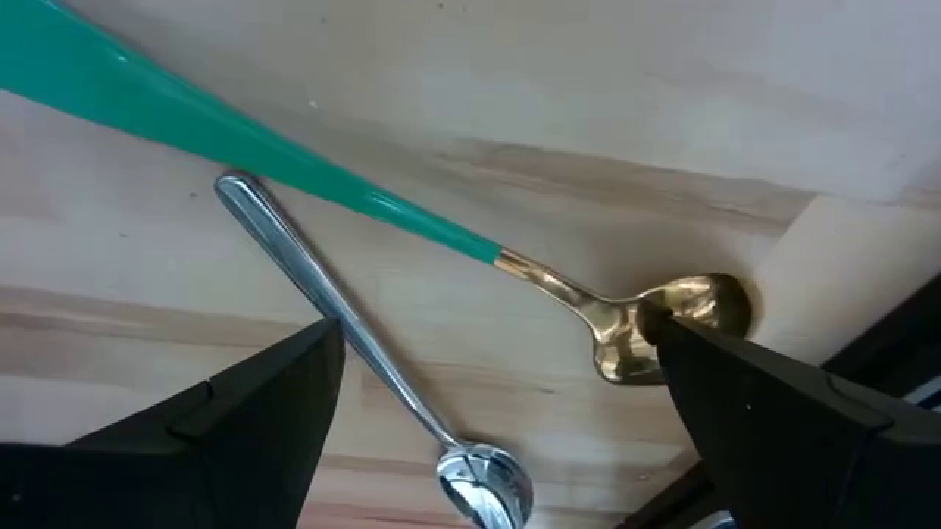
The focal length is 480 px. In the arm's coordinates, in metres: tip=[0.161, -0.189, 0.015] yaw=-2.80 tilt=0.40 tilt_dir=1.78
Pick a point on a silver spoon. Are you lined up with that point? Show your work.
Silver spoon: pixel (363, 348)
Spot straight below the gripper: (512, 265)
Offset right in the image ≈ -0.046 m
Offset up in the image ≈ -0.041 m
Image right, in the arm's axes = (cos(yaw), sin(yaw)) = (cos(-2.80), sin(-2.80)) = (-0.942, -0.335)
Image up, in the arm's axes = (-sin(yaw), cos(yaw)) = (0.335, -0.942)
Move = offset right × image right + offset up × image up = -0.046 × (-0.942, -0.335) + (-0.041) × (0.335, -0.942) = (0.030, 0.054) m
Target = tip + move = (0.161, -0.189) + (0.030, 0.054) = (0.191, -0.135) m
Length of the move = √(0.030² + 0.054²) = 0.062 m
Lined up (within 0.02 m)? 0.062 ≥ 0.02, so no
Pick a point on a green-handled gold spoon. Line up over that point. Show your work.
Green-handled gold spoon: pixel (440, 228)
Spot straight below the gripper: (512, 265)
Offset right in the image ≈ -0.019 m
Offset up in the image ≈ 0.013 m
Image right, in the arm's axes = (cos(yaw), sin(yaw)) = (cos(-2.80), sin(-2.80)) = (-0.942, -0.335)
Image up, in the arm's axes = (-sin(yaw), cos(yaw)) = (0.335, -0.942)
Move = offset right × image right + offset up × image up = -0.019 × (-0.942, -0.335) + 0.013 × (0.335, -0.942) = (0.022, -0.006) m
Target = tip + move = (0.161, -0.189) + (0.022, -0.006) = (0.183, -0.195) m
Length of the move = √(0.022² + (-0.006)²) = 0.023 m
Lined up before the move (within 0.02 m)? 0.023 ≥ 0.02, so no
